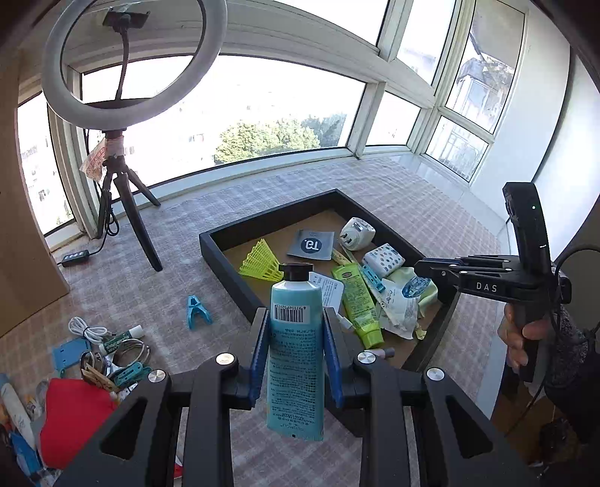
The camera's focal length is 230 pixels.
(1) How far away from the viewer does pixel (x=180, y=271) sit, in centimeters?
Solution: 32.6 cm
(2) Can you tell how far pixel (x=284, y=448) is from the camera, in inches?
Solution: 7.4 in
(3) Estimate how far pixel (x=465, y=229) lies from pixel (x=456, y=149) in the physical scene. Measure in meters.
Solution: 0.820 m
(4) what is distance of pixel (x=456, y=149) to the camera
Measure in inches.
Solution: 42.7 in
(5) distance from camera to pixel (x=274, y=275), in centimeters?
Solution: 32.7 cm
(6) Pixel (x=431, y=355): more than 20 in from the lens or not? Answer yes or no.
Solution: No
